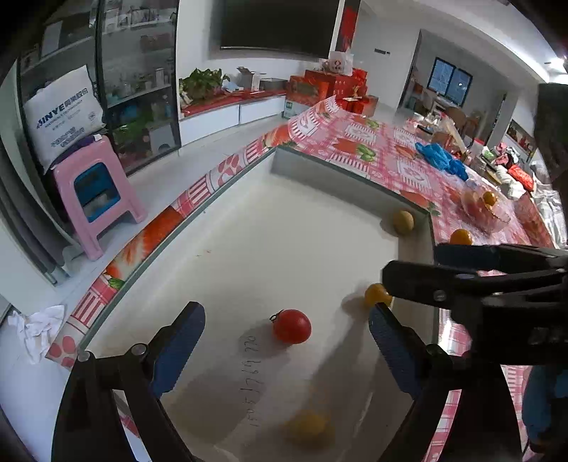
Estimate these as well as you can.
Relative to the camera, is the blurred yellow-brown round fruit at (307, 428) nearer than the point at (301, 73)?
Yes.
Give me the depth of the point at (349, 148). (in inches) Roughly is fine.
15
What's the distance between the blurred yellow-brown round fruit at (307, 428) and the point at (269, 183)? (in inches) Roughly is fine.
10
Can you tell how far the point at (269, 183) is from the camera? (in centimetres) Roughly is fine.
26
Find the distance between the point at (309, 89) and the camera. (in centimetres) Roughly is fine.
162
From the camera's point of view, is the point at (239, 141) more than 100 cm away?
Yes.
